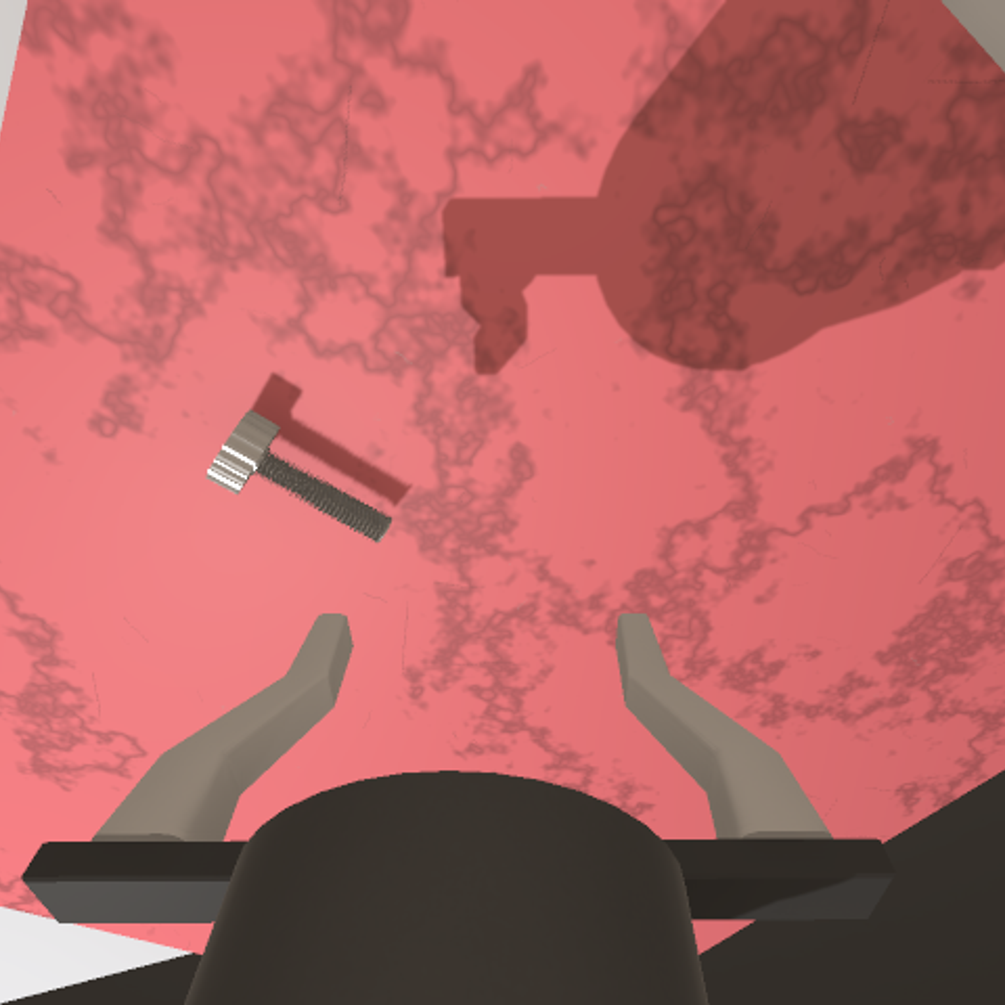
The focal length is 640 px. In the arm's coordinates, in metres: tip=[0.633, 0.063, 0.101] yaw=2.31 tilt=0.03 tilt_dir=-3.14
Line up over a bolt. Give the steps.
Bolt: pixel (256, 457)
Going straight down, the gripper lands at: (492, 470)
Error right in the image ≈ -0.066 m
Error up in the image ≈ 0.017 m
Image right, in the arm's axes = (cos(yaw), sin(yaw)) = (cos(2.31), sin(2.31)) = (-0.674, 0.739)
Image up, in the arm's axes = (-sin(yaw), cos(yaw)) = (-0.739, -0.674)
Move = error right × image right + error up × image up = -0.066 × (-0.674, 0.739) + 0.017 × (-0.739, -0.674) = (0.032, -0.060) m
Goal = tip + move = (0.633, 0.063) + (0.032, -0.060) = (0.665, 0.003) m
Length of the move = √(0.032² + (-0.060)²) = 0.068 m
Lined up before moving (within 0.02 m)? 0.068 ≥ 0.02, so no
